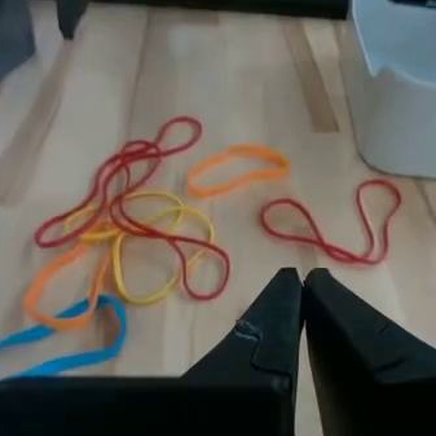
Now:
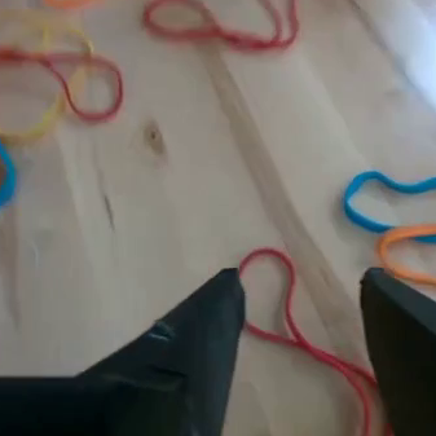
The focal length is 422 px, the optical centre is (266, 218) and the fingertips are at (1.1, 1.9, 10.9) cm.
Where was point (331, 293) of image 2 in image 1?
out of view
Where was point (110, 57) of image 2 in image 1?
[224, 247]
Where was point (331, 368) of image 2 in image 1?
out of view
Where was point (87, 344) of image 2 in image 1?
out of view
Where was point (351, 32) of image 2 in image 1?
out of view
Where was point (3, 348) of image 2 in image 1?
out of view
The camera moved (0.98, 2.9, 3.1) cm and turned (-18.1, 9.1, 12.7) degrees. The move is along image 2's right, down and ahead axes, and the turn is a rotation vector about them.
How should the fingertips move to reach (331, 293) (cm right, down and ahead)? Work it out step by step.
Same point in image 1: out of view, so can't triangulate
Depth by eye ≈ 17.3 cm
Right of the camera = (x - centre x) * depth / focal length = (331 - 266) * 17.3 / 422 = 2.7 cm
Down from the camera = (y - centre y) * depth / focal length = (293 - 218) * 17.3 / 422 = 3.1 cm
From the fingertips = (right, down, depth) - fingertips = (2.7, 3.1, 17.3) - (1.1, 1.9, 10.9) = (1.6, 1.2, 6.4) cm
Between the fingers? no
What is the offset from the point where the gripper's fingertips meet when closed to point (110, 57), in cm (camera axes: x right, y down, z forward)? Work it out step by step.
Same point in image 1: (224, 247)
Lens distortion: small
Corrected for the turn = (224, 247) rotated by (18.1, -9.1, -12.7) degrees = (145, 128)
Shift in y = 128 - 57 = 71 px
Pixels from centre = 128 - 218 = -90 px
Depth = (focal length * move down - pixels from centre * move ahead) / shift = (422 * 2.9 - (-90) * 3.1) / 71 = (1223.8 - (-279)) / 71 = 1502.8 / 71 = 21.2 cm
Right of the camera = (x - centre x) * depth / focal length = (110 - 266) * 21.2 / 422 = -7.8 cm
Down from the camera = (y - centre y) * depth / focal length = (57 - 218) * 21.2 / 422 = -8.1 cm
From the fingertips = (right, down, depth) - fingertips = (-7.8, -8.1, 21.2) - (1.1, 1.9, 10.9) = (-8.9, -10.0, 10.3) cm
Between the fingers? no
